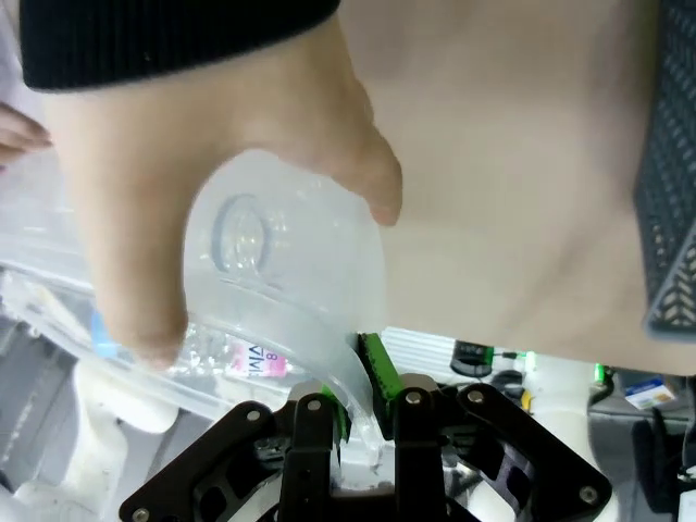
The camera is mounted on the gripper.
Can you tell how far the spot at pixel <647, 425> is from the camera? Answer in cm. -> Around 192.1 centimeters
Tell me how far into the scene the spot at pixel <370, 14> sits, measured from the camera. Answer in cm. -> Around 23.4 centimeters
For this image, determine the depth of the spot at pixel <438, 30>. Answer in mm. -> Around 230 millimeters
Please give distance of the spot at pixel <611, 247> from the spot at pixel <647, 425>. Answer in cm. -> Around 257.1 centimeters
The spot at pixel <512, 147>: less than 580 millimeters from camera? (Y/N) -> Y
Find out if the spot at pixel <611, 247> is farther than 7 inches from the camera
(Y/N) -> Y
